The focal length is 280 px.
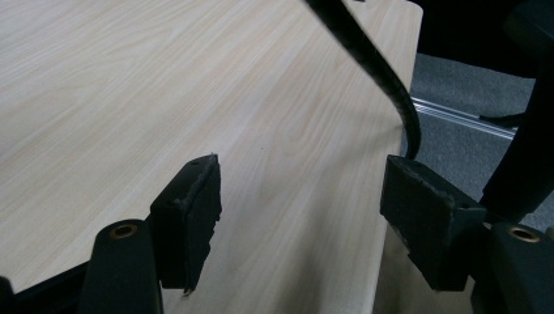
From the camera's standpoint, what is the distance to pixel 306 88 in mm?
236

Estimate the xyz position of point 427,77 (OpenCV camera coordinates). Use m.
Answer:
(0.753, -0.388, 1.390)

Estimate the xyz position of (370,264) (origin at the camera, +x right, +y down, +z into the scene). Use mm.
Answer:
(48, 55, 142)

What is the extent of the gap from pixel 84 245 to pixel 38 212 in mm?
36

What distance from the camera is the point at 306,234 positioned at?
15.2 centimetres

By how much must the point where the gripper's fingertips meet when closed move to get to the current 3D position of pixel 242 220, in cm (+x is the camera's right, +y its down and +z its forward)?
(-2.9, 2.8, 4.2)

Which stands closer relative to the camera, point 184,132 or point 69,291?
point 69,291

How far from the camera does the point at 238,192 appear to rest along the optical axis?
166 millimetres

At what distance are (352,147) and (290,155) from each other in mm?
44

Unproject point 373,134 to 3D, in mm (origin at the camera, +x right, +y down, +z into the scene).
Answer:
(71, -16, 206)

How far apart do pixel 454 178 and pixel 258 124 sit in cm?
102.8

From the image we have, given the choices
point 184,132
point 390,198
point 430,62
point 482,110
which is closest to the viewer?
point 390,198

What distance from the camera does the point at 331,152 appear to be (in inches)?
7.53

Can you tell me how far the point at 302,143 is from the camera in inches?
7.68

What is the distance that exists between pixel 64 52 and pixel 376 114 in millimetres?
272

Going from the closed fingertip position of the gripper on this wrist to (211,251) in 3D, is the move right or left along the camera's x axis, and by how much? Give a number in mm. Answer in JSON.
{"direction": "left", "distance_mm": 43}

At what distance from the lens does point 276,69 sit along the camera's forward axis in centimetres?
24.9

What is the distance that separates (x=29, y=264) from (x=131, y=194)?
53mm

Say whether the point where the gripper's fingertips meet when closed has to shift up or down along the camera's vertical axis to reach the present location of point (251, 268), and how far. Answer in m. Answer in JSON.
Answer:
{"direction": "down", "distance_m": 0.049}

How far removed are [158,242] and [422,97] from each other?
4.699ft

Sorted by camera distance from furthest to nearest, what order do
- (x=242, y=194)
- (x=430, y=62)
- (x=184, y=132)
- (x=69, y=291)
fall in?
(x=430, y=62) → (x=184, y=132) → (x=242, y=194) → (x=69, y=291)

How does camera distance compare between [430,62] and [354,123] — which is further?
[430,62]

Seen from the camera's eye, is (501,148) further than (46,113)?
Yes

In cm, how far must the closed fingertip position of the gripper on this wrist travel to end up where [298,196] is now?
5.7

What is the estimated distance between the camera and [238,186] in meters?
0.169

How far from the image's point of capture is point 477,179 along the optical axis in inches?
39.39

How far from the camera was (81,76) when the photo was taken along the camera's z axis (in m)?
0.227
